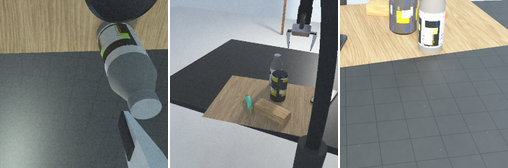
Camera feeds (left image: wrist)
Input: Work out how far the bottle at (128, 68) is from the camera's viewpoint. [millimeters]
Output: Close to 251 millimeters.
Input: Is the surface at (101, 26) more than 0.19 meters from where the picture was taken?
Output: yes
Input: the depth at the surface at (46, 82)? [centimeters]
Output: Around 40.1 centimeters.
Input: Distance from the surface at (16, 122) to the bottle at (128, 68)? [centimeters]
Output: The distance is about 30.0 centimeters.
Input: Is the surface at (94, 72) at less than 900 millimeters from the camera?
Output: yes
